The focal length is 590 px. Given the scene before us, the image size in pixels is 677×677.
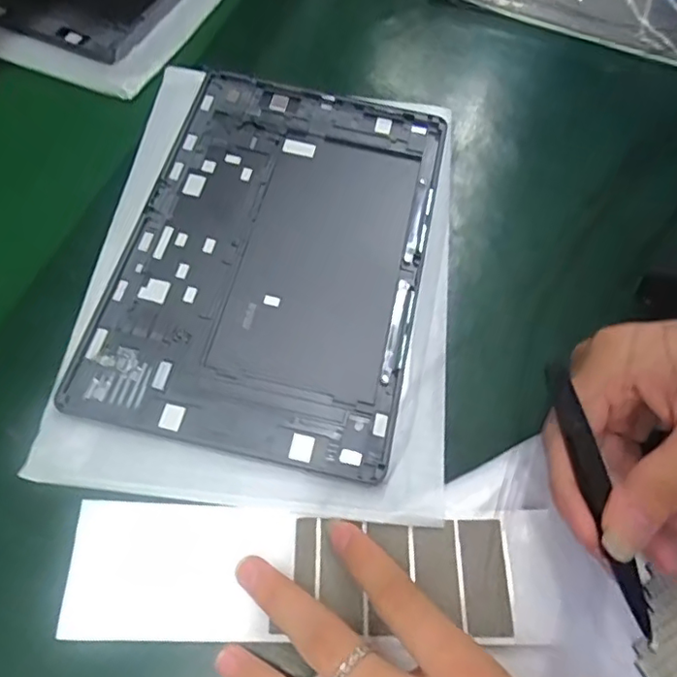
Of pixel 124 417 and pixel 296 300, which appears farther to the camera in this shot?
pixel 296 300

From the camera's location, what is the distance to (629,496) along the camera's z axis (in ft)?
0.754

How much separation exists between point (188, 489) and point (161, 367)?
0.215 ft

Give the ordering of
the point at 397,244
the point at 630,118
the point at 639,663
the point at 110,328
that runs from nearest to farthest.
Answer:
1. the point at 639,663
2. the point at 110,328
3. the point at 397,244
4. the point at 630,118

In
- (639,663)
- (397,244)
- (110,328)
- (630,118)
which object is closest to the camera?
(639,663)

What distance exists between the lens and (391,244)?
35.4 cm

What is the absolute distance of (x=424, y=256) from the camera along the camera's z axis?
350mm

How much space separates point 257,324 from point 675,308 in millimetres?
223

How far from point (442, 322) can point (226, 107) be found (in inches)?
7.98

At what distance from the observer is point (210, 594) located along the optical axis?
0.919ft

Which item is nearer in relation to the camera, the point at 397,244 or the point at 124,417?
the point at 124,417

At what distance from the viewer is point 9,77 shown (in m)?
0.411

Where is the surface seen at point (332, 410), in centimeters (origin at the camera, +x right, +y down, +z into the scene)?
(-0.3, 3.7, 30.3)

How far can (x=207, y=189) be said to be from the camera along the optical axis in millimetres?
362

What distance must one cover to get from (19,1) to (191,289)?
289mm

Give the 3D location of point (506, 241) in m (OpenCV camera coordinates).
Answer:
(0.102, -0.059, 0.360)

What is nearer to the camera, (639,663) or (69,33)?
(639,663)

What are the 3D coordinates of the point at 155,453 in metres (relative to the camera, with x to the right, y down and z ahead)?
(-0.088, 0.055, 0.284)

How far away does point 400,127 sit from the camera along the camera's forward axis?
0.392m

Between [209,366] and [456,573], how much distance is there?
0.157 meters

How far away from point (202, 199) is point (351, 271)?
0.102 meters

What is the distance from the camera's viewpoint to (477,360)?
32.6 centimetres

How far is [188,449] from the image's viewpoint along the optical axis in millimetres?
286
